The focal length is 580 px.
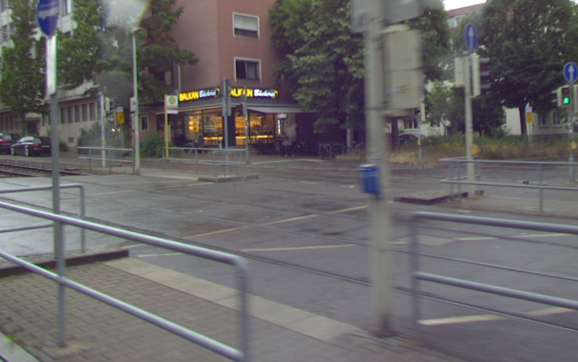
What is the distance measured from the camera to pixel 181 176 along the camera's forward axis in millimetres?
20498

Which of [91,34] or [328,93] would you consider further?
[91,34]

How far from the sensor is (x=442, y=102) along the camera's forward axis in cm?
4652

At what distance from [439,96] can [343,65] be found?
20.7m

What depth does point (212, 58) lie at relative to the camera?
36097 millimetres

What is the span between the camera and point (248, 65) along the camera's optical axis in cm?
3775

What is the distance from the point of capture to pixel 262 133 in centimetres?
3843

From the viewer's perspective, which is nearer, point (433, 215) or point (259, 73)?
point (433, 215)

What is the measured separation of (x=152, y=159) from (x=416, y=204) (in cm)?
2433

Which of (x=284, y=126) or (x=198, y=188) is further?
(x=284, y=126)

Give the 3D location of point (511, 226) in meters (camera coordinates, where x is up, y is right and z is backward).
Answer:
(-0.68, 3.40, -8.60)

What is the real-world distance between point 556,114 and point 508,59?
2879 cm

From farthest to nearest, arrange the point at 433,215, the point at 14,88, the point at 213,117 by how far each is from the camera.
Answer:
the point at 14,88, the point at 213,117, the point at 433,215

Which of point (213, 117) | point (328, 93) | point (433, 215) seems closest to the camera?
point (433, 215)

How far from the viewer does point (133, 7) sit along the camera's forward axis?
35.0 metres

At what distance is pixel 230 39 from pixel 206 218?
1077 inches

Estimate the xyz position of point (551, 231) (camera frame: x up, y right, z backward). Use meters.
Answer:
(-0.71, 3.78, -8.08)

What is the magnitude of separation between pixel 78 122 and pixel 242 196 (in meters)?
42.1

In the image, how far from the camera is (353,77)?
27759 mm

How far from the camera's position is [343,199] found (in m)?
12.9

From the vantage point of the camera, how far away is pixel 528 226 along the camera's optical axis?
859cm

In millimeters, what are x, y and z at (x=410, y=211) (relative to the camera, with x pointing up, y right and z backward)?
(-563, 2277, -10681)

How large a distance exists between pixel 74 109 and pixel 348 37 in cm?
3436
